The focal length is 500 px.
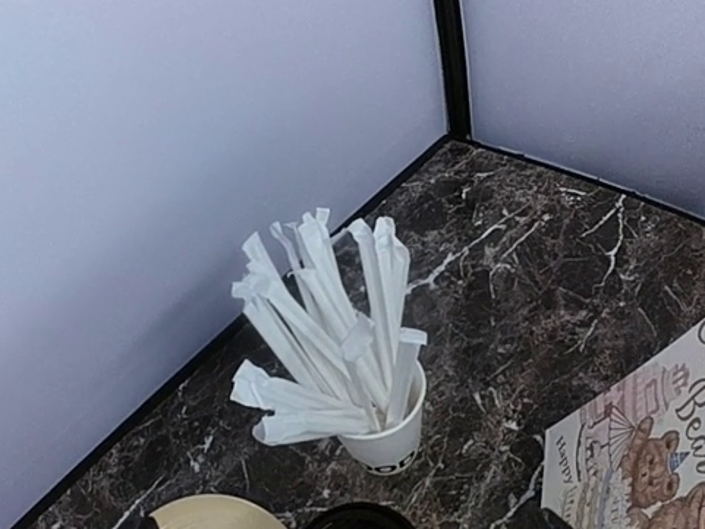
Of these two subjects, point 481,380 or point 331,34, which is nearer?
point 481,380

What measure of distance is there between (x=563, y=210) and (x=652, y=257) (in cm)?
13.9

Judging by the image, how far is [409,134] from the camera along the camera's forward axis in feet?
2.51

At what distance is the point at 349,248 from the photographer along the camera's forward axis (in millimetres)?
660

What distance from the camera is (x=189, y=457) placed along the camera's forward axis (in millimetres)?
476

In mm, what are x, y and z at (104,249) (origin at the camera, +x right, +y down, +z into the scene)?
(-245, -16, 457)

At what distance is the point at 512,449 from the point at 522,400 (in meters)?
0.05

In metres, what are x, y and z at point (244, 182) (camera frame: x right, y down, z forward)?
(-0.124, -0.094, 0.563)

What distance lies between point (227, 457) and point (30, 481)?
0.25m

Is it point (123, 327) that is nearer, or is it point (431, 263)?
point (123, 327)

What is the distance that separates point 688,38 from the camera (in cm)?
49.4

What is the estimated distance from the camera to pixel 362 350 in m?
0.38

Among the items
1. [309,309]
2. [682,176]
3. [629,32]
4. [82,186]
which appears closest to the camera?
[309,309]

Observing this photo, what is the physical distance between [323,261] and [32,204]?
27.3 centimetres

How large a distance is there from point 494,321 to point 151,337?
383 mm

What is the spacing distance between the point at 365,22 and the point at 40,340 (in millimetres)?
544

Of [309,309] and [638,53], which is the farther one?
[638,53]

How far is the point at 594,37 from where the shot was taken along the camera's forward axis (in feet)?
1.94

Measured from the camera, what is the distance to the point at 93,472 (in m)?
0.48

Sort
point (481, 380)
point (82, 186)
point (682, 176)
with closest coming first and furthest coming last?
point (82, 186) → point (481, 380) → point (682, 176)

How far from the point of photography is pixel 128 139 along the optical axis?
0.44m

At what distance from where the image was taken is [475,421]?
45.1cm

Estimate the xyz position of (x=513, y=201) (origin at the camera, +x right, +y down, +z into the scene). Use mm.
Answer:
(221, -87, 665)
